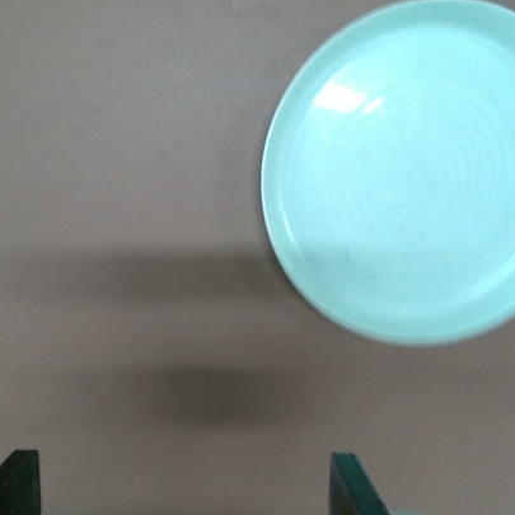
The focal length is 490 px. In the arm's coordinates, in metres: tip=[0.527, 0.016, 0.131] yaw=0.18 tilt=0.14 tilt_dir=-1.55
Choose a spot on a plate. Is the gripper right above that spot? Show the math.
Plate: pixel (432, 163)
Where the gripper would land: (206, 328)
Gap right in the picture ≈ 0.130 m
Gap up in the picture ≈ 0.095 m
Picture right, in the arm's axes = (cos(yaw), sin(yaw)) = (cos(0.18), sin(0.18)) = (0.984, 0.179)
Picture up, in the arm's axes = (-sin(yaw), cos(yaw)) = (-0.179, 0.984)
Move = gap right × picture right + gap up × picture up = 0.130 × (0.984, 0.179) + 0.095 × (-0.179, 0.984) = (0.111, 0.117) m
Goal = tip + move = (0.527, 0.016) + (0.111, 0.117) = (0.638, 0.133) m
Distance to move = √(0.111² + 0.117²) = 0.161 m
Lined up (within 0.02 m)? 0.161 ≥ 0.02, so no
